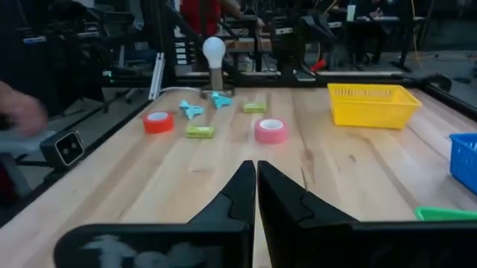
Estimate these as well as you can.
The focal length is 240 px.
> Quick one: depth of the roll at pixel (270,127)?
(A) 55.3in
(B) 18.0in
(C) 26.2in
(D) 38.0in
(B) 18.0in
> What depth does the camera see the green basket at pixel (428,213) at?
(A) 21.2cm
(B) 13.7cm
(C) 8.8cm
(A) 21.2cm
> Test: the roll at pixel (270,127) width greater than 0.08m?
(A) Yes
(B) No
(B) No
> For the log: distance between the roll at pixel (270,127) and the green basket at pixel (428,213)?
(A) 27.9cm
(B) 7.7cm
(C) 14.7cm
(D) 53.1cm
(A) 27.9cm
